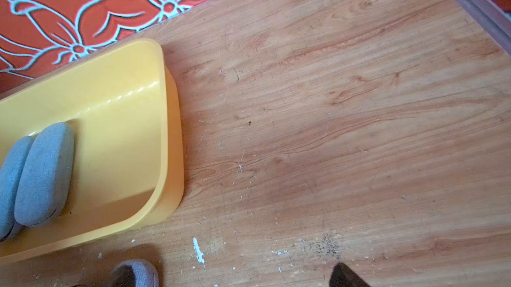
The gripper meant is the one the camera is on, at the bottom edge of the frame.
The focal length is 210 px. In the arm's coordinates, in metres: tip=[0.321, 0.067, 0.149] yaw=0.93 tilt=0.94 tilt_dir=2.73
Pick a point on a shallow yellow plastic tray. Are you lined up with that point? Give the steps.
Shallow yellow plastic tray: at (113, 95)
Spot straight below the gripper: (274, 269)
Offset right in the picture ≈ -0.255 m
Offset up in the picture ≈ 0.248 m
Picture right, in the arm's axes = (cos(yaw), sin(yaw)) = (cos(0.93), sin(0.93)) = (0.598, 0.802)
Picture up, in the arm's axes = (-sin(yaw), cos(yaw)) = (-0.802, 0.598)
Move = offset right × picture right + offset up × picture up = -0.255 × (0.598, 0.802) + 0.248 × (-0.802, 0.598) = (-0.351, -0.056) m
New position = tip + move = (0.321, 0.067) + (-0.351, -0.056) = (-0.030, 0.011) m
Length of the move = √((-0.351)² + (-0.056)²) = 0.355 m
Lined up (within 0.02 m)? 0.355 ≥ 0.02, so no
